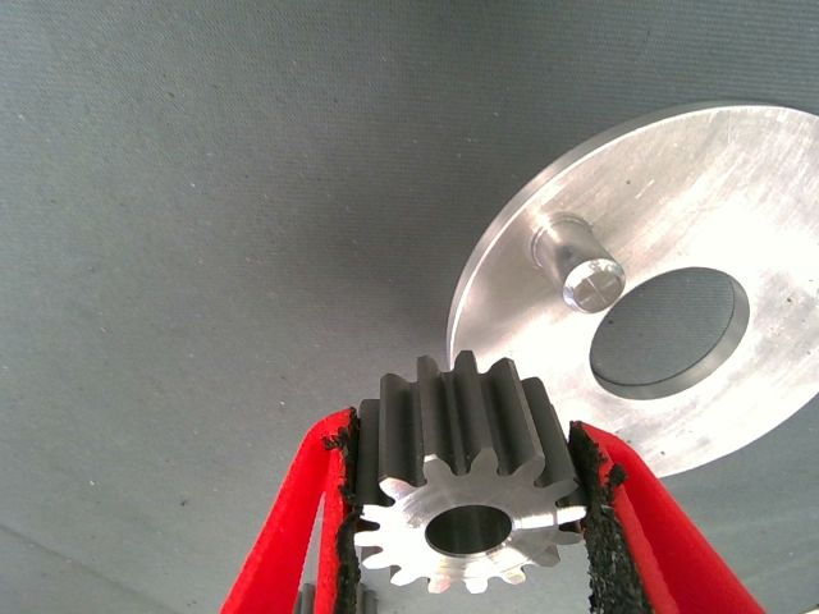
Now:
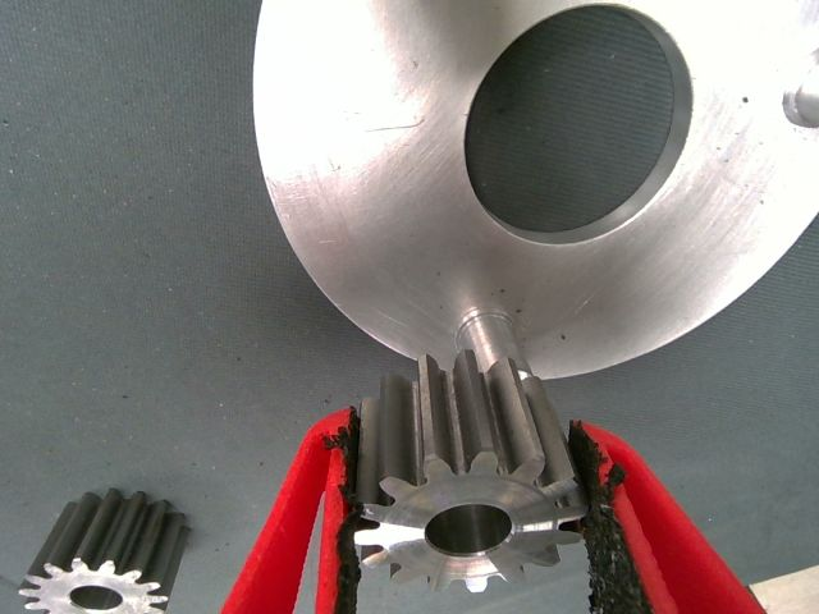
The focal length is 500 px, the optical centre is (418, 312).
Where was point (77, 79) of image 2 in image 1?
[333, 350]
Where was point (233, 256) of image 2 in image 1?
hidden
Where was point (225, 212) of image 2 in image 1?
hidden
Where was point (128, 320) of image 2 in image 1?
hidden
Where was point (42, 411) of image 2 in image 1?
hidden
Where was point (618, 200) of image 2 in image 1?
[698, 359]
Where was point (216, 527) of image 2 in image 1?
[396, 596]
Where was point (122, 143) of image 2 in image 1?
[356, 378]
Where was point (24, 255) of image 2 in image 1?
[286, 446]
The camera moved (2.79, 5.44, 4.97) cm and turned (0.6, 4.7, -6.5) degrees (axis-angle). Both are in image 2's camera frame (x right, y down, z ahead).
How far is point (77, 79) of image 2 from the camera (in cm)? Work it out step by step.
In image 1: (333, 350)
Lens distortion: small
Corrected for the turn = (333, 350) rotated by (-0.6, -4.7, 6.5) degrees = (286, 344)
Parallax in y = 344 − 79 = 265 px
Pixels from centre = 344 − 312 = 32 px
Depth = (focal length × move down − pixels from centre × move ahead) ÷ parallax = (500 × 5.44 − 32 × 4.97) ÷ 265 = (2720 − 159.04) ÷ 265 = 2560.96 ÷ 265 = 9.7 cm
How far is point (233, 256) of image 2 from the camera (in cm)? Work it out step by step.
In image 1: hidden, so can't triangulate
Estimated depth ≈ 11.9 cm
